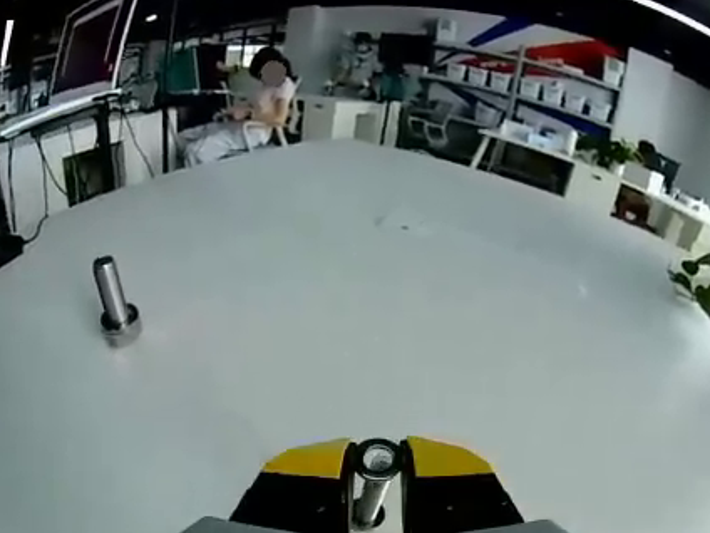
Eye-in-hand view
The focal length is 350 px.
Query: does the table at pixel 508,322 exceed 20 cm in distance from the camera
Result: yes
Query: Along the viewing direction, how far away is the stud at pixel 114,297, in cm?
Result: Around 21.4 cm.
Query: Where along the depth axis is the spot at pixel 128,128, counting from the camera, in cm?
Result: The depth is 165.6 cm.
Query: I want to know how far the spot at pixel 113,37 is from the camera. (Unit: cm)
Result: About 44.8 cm.
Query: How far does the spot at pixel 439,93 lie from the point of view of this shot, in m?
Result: About 3.730 m.
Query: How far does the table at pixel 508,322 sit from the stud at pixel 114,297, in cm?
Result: I'd say 33.6 cm.
